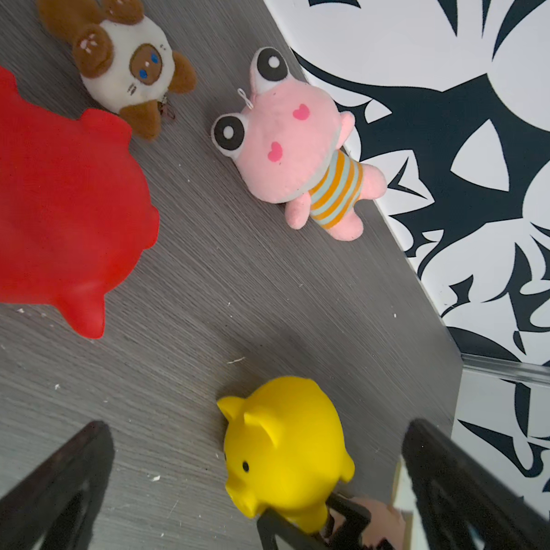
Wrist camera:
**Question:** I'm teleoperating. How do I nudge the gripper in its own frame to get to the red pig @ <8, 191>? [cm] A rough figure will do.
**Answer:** You'd move 10 centimeters left, 6 centimeters up and 7 centimeters forward.

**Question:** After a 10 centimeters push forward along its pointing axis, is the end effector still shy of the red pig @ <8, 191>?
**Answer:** no

